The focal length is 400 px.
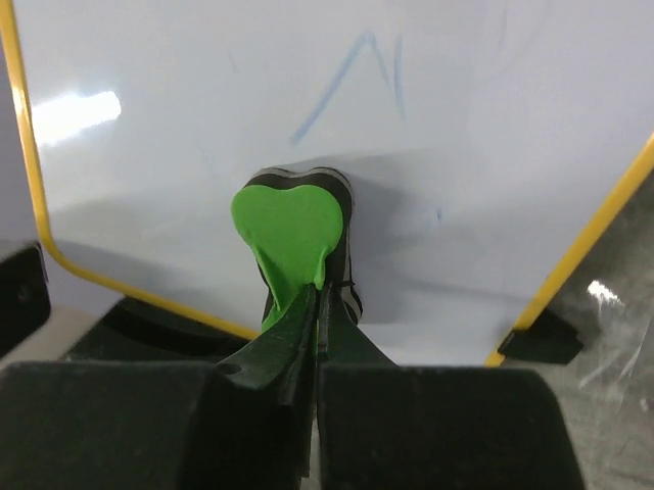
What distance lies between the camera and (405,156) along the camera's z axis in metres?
0.139

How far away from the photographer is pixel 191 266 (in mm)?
188

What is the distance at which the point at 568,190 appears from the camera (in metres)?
0.133

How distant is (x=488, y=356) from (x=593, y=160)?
93mm

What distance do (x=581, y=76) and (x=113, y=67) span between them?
0.513 ft

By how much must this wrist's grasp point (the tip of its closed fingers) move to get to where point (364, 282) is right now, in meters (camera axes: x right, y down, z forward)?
(0.018, -0.002, 0.023)

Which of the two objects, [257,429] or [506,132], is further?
[506,132]

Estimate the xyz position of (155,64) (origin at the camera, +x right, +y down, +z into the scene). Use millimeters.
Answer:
(-64, -63, 142)

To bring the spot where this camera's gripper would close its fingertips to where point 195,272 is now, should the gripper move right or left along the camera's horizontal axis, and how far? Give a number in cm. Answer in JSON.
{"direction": "left", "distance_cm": 6.0}

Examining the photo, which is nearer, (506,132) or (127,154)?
(506,132)

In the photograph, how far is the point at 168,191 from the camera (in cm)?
16.9

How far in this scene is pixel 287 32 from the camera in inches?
4.99

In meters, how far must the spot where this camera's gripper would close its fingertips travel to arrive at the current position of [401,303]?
0.043

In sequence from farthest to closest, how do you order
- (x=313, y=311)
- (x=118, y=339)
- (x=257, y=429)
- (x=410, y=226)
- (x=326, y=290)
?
(x=118, y=339), (x=410, y=226), (x=326, y=290), (x=313, y=311), (x=257, y=429)

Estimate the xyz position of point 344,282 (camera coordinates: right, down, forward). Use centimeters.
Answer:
(0.3, 1.4, 14.3)

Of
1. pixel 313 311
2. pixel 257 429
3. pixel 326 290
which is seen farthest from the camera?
pixel 326 290

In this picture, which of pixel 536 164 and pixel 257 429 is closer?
pixel 257 429

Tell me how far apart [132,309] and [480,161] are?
0.172 m

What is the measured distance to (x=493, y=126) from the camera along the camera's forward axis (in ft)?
0.421

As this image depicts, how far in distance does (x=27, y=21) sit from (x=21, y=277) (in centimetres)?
10.3

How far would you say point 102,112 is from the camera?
0.513 ft

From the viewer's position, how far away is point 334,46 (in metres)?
0.126

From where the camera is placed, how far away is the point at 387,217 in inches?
6.05

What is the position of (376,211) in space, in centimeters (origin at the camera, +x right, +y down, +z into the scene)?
(1.6, -1.2, 15.3)

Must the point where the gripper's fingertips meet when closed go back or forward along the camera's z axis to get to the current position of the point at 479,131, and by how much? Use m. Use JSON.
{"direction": "back", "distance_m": 0.019}

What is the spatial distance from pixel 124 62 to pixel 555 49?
0.143 meters
